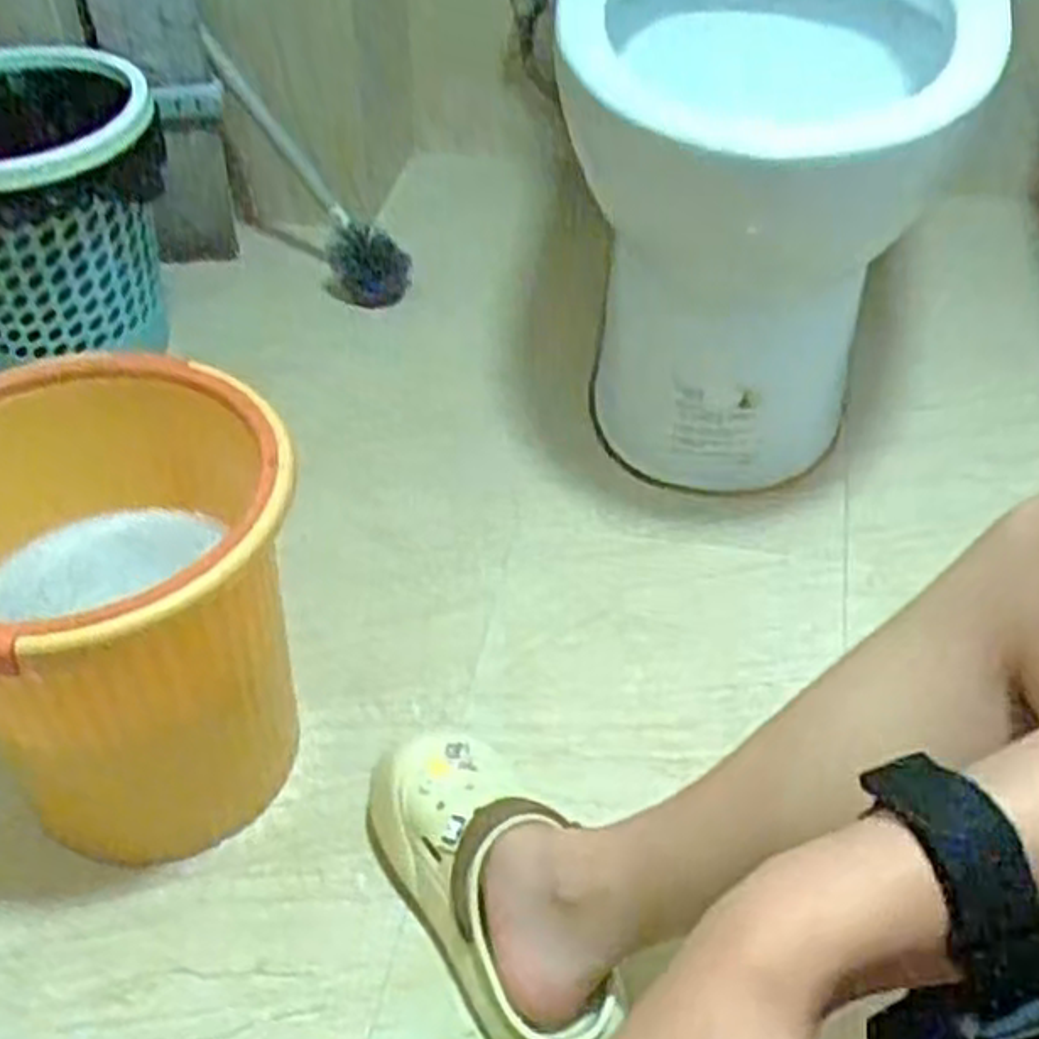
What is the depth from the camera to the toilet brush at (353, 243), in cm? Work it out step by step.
Opposite edges: (199, 30), (411, 270)
Physical size across the view ≈ 36.4 cm
Size in the image = √((411 − 199)² + (270 − 30)²) = 320 px
Focal length ≈ 1190 px
Depth = focal length × physical size / size in the image = 1190 × 36.4 / 320 = 135.4 cm
